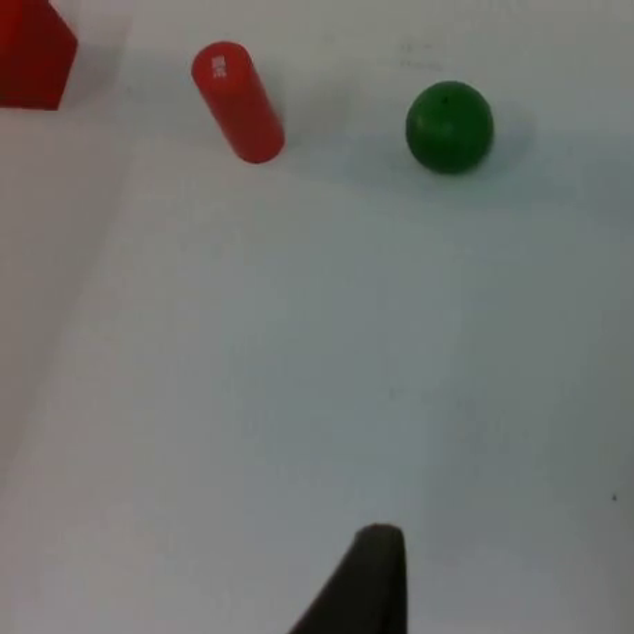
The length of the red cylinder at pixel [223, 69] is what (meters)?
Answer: 0.065 m
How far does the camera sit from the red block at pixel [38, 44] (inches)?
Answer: 17.9 in
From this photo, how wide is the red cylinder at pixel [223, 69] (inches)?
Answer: 1.1 in
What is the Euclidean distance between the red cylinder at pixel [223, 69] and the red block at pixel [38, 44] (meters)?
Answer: 0.131 m
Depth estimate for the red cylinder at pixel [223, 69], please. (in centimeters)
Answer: 39.8 cm
